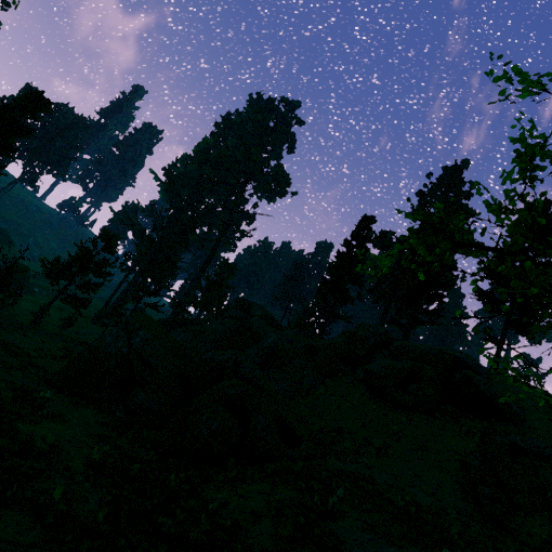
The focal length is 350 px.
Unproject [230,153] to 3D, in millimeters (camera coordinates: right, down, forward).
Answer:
(-8682, -23288, 63722)

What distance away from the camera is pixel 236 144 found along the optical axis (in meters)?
71.8

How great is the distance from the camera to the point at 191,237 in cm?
7353

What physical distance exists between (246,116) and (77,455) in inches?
2812

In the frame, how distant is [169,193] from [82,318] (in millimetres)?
31529

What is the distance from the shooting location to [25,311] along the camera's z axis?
4878 centimetres

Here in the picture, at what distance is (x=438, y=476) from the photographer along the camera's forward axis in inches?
608

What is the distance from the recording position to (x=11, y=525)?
21.3ft

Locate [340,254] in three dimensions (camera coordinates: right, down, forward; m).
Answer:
(7.29, -2.54, 39.23)

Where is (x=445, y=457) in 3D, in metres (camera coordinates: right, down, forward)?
(7.73, 8.21, 16.41)

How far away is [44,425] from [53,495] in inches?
232

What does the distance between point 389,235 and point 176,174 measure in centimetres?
4565

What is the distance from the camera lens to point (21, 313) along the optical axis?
47125mm

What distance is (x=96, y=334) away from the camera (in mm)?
52419

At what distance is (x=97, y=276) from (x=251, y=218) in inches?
1309

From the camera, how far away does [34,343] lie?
26.5 meters

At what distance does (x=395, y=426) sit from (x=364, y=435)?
1.79 meters

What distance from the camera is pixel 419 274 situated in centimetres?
543
